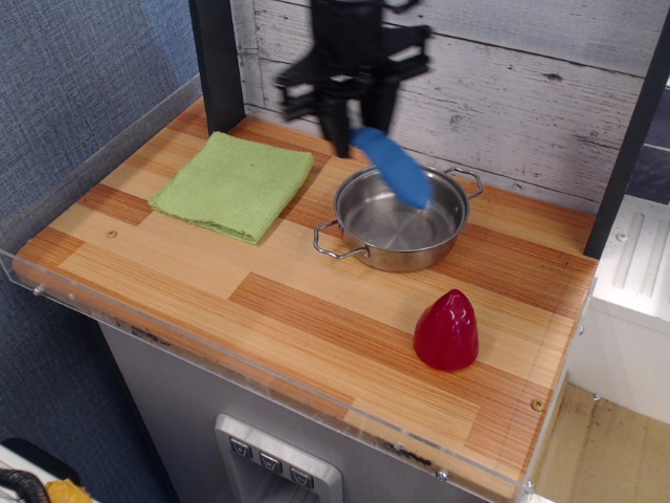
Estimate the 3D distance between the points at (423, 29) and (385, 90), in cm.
4.5
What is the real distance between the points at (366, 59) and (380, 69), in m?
0.02
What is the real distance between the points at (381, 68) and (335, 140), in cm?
5.3
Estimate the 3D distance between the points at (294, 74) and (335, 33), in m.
0.03
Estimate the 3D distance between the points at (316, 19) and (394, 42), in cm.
4.9
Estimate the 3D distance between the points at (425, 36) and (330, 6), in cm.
7.6
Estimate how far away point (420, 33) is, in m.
0.39
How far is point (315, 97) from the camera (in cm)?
38.6
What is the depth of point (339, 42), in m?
0.36
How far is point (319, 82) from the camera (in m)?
0.38
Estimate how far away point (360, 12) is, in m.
0.35
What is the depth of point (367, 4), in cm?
33.7
